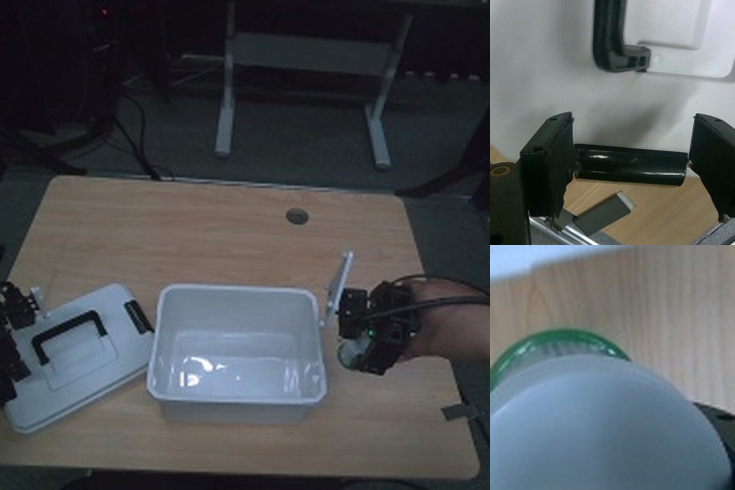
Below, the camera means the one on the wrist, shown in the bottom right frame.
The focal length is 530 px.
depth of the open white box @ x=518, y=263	0.28 meters
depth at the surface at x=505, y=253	0.27 meters
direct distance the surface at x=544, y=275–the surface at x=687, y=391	0.11 meters
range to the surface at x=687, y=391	0.32 meters
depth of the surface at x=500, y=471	0.08 meters
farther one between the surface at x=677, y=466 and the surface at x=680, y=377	the surface at x=680, y=377
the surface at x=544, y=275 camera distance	0.28 meters
